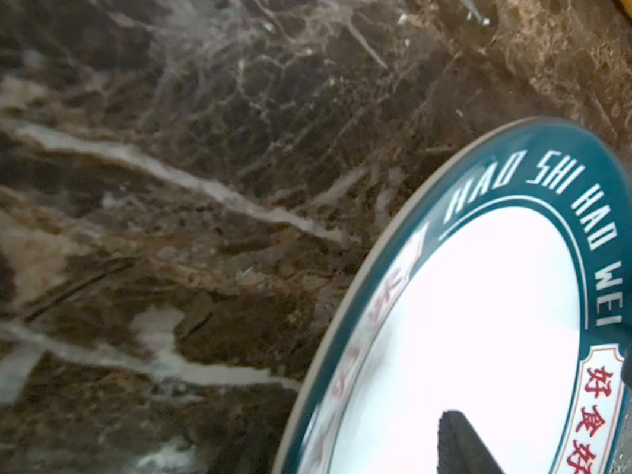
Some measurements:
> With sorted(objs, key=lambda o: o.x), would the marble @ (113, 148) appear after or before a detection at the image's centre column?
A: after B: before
B: before
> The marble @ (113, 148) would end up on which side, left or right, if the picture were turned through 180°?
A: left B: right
B: right
